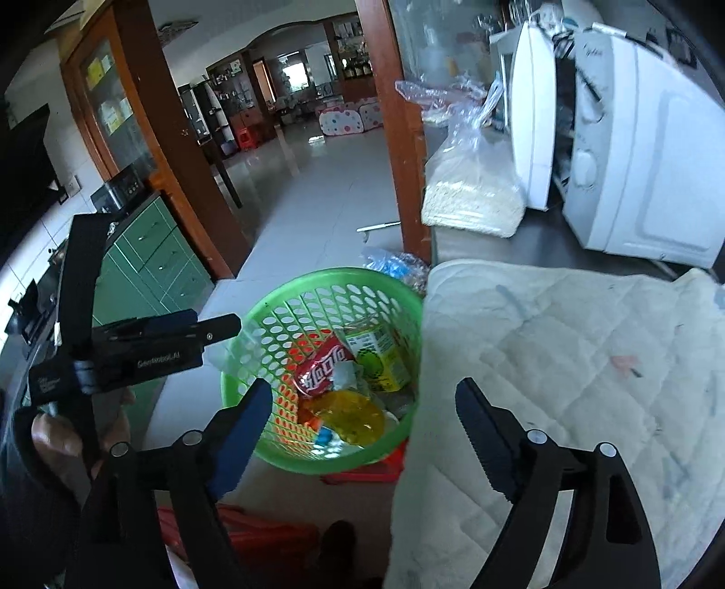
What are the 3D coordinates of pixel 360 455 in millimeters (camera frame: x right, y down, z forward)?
(-1, 134, 230)

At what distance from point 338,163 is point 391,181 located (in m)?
0.861

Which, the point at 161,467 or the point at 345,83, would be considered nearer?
the point at 161,467

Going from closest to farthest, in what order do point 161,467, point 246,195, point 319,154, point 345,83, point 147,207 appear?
1. point 161,467
2. point 147,207
3. point 246,195
4. point 319,154
5. point 345,83

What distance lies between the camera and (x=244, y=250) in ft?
5.718

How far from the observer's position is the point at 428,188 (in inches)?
11.35

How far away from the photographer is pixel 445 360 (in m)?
0.199

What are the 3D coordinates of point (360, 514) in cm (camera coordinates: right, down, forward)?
(-0.1, 66.7, 72.4)

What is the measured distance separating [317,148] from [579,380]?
377.0cm

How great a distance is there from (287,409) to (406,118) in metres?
0.956

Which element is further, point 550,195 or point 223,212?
point 223,212

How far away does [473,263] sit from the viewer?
0.245 metres

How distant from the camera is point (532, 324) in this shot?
0.196 m

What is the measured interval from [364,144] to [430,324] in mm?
3293

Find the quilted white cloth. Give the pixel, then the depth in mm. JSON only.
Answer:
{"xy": [567, 363], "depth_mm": 167}

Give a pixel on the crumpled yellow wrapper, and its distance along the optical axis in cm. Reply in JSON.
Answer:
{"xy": [351, 419], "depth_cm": 33.5}

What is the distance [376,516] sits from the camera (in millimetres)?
711

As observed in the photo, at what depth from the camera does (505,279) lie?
0.753ft

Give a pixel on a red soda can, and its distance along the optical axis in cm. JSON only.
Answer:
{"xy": [320, 369], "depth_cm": 41.6}

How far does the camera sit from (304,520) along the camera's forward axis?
73.3 centimetres

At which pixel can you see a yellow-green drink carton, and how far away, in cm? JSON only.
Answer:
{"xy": [379, 358], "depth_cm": 38.3}
